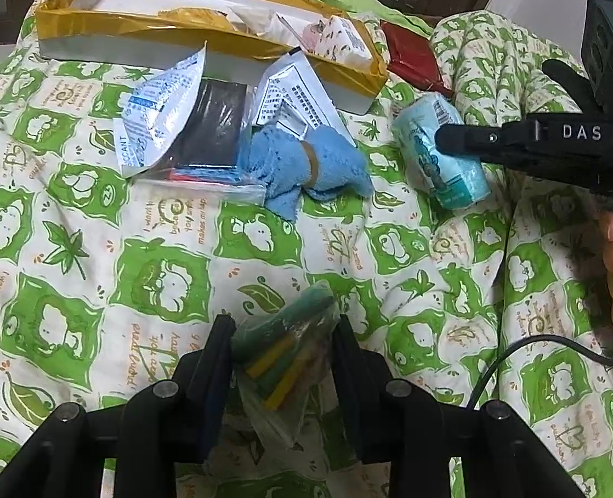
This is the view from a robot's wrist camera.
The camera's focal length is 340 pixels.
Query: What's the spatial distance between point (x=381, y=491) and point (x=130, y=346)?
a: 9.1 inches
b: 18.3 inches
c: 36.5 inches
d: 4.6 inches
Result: d
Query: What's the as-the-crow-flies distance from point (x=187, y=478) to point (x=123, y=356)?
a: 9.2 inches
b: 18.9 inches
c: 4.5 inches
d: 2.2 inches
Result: d
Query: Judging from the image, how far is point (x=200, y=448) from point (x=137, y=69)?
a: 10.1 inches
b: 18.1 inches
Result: a
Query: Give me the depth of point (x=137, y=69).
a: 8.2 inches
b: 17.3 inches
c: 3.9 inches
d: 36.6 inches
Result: a
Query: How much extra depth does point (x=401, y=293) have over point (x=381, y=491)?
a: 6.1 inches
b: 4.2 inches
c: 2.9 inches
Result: c
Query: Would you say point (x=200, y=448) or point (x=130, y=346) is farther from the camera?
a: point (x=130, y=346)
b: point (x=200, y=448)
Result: a
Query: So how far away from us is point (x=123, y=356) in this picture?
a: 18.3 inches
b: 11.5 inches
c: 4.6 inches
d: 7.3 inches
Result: c
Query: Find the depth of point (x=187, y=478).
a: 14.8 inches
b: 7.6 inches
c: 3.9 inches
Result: c
